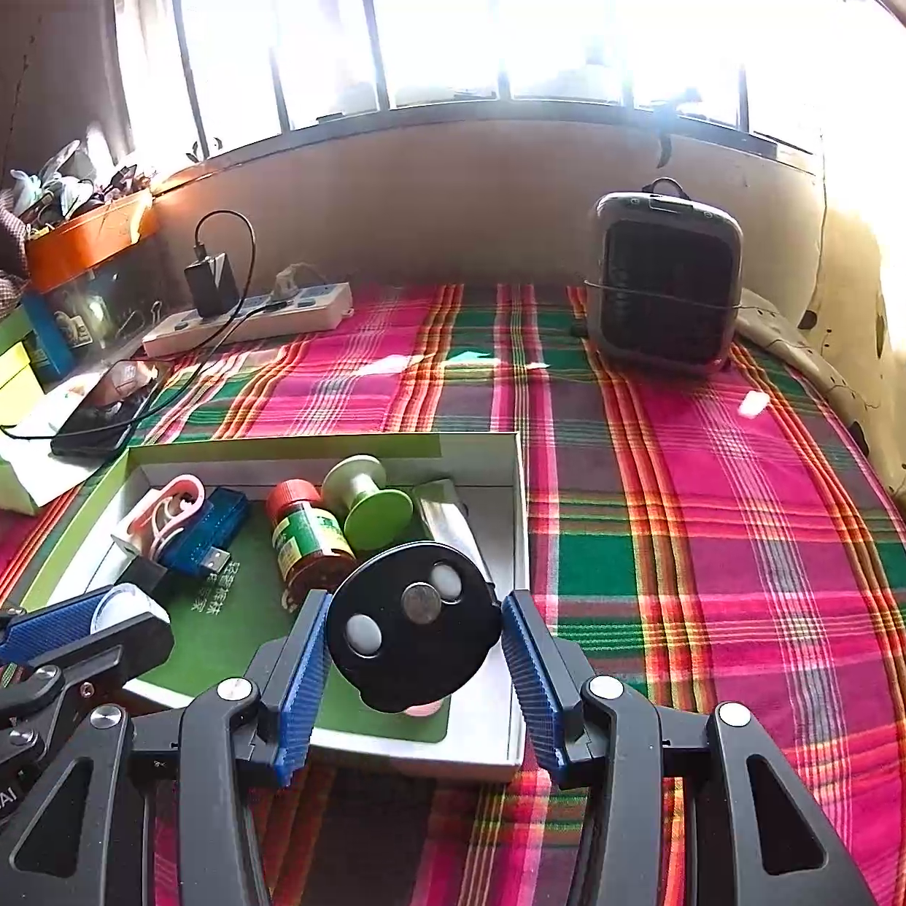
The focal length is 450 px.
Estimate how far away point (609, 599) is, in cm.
17.8
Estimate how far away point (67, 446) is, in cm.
29.1
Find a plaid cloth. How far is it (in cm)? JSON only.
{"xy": [718, 554], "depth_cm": 18.2}
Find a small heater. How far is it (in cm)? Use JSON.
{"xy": [662, 281], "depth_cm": 25.3}
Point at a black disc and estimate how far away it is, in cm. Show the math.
Location: (403, 663)
Edge pixels: (345, 677), (480, 572)
Size in the image = √((480 − 345)² + (677 − 572)²) = 171 px
Physical size ≈ 4.4 cm
Distance = focal length × physical size ÷ size in the image = 450 × 4.4 ÷ 171 = 11.6 cm
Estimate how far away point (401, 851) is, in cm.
11.5
